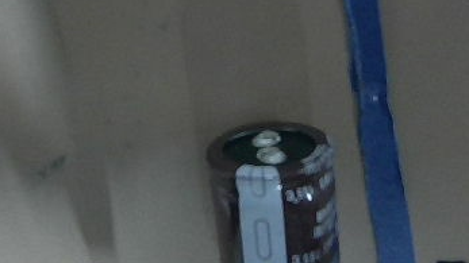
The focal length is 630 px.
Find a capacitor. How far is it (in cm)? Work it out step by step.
Location: (272, 169)
Opposite edges: (221, 250), (336, 236)
Apparent size = √((336 - 221)² + (250 - 236)²) = 116 px
Physical size ≈ 2.7 cm
Distance = focal length · physical size / apparent size = 630 · 2.7 / 116 = 14.7 cm
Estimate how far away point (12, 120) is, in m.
0.162
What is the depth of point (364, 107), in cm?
16.6
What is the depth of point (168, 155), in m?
0.167
